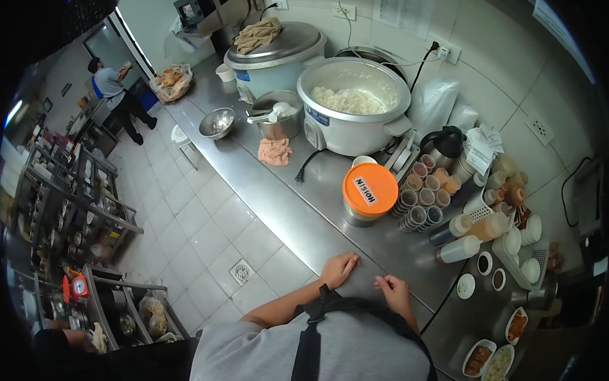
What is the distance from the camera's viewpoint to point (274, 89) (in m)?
0.741

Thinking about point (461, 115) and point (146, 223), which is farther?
point (146, 223)

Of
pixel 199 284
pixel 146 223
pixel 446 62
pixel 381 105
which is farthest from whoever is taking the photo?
pixel 146 223

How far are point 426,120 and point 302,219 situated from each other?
53.5 centimetres

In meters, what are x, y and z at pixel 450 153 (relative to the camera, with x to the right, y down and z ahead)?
(0.456, -0.122, 0.512)

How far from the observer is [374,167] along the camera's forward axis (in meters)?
0.512

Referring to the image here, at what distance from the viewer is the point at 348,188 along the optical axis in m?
0.504

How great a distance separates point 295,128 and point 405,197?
0.479 metres

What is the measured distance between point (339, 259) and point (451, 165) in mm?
485

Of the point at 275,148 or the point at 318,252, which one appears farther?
the point at 275,148

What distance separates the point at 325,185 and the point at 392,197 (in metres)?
0.314

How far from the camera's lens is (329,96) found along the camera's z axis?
2.040 ft

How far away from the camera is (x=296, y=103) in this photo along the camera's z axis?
73.1 centimetres

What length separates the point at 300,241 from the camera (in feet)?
1.982

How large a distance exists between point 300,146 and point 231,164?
28.7 centimetres

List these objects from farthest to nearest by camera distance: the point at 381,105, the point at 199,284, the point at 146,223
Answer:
1. the point at 146,223
2. the point at 199,284
3. the point at 381,105

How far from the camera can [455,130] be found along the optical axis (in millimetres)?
471

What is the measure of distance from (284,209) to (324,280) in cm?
26.0

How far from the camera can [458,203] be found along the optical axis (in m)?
0.595

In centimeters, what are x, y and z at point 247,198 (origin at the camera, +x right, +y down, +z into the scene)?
(-20.2, 2.6, 70.1)

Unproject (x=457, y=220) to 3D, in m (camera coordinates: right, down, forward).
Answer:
(0.401, 0.072, 0.418)

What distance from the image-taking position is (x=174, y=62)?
1.027 m

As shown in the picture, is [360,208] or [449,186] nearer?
[360,208]
